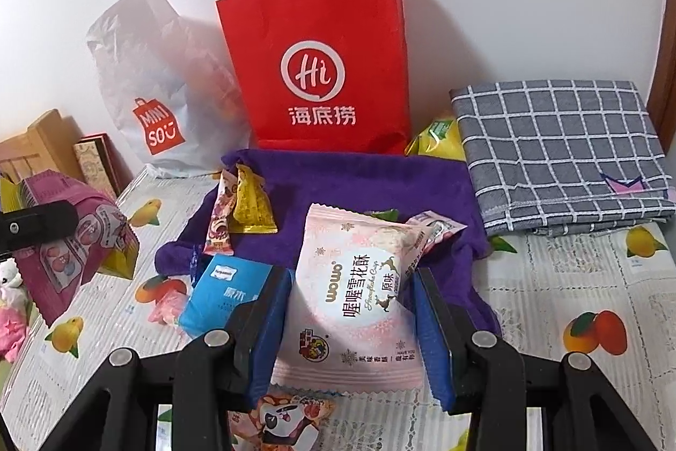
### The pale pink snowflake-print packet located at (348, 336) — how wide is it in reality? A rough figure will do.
4 centimeters, roughly.

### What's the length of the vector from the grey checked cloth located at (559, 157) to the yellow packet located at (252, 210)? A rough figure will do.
It's about 41 centimeters.

